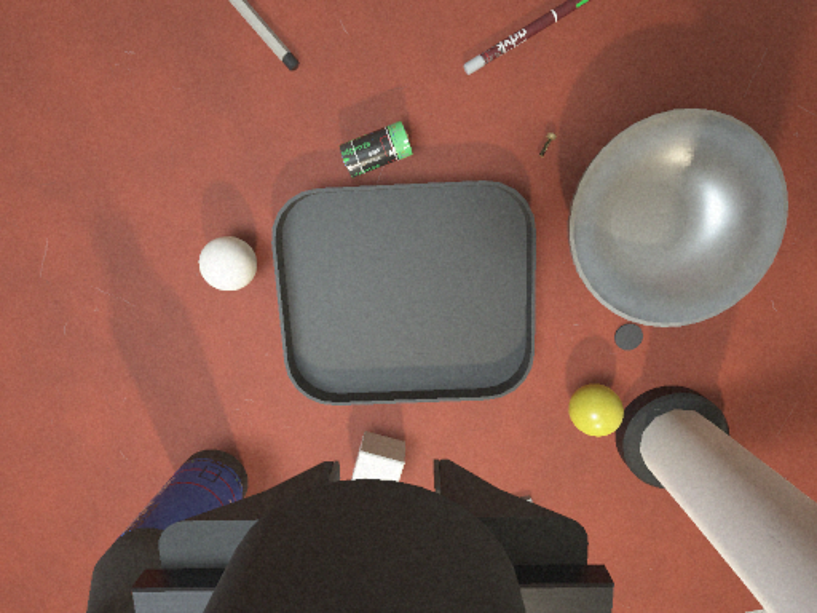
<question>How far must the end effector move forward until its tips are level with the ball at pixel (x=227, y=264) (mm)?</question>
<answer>Roughly 224 millimeters ahead of the tips.</answer>
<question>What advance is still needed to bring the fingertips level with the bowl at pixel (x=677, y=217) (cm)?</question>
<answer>26.0 centimeters from the fingertips.</answer>
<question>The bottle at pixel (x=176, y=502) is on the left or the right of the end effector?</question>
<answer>Left, as far as I can tell.</answer>
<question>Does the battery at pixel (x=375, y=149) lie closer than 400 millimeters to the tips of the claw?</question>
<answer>Yes.</answer>
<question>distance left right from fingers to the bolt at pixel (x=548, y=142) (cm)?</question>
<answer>I'd say 11.1 centimeters to the right.</answer>
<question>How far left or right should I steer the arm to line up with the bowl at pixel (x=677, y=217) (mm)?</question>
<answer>From here, 218 millimeters to the right.</answer>
